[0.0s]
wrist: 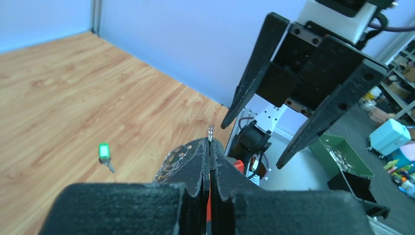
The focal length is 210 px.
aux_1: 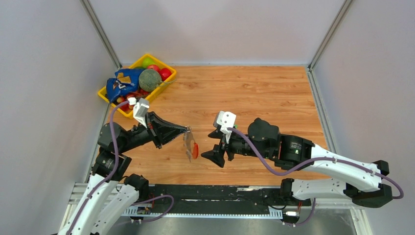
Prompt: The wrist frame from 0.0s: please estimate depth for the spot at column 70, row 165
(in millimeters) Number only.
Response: 453

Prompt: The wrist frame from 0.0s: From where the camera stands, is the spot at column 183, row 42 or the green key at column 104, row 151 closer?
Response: green key at column 104, row 151

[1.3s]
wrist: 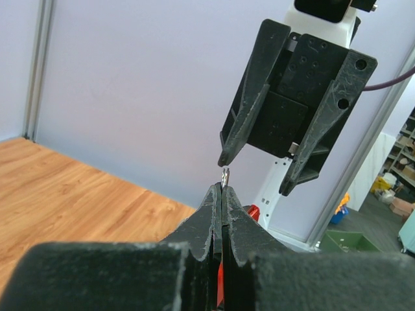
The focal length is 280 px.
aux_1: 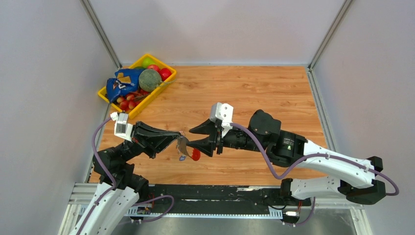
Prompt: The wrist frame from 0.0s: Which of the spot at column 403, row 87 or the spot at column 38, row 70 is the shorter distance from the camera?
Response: spot at column 38, row 70

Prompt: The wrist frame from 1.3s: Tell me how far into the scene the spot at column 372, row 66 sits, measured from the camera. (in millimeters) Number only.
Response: 191

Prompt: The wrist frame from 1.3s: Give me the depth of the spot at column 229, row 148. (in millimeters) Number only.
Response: 176

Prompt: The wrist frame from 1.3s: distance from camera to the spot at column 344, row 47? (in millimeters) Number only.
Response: 217

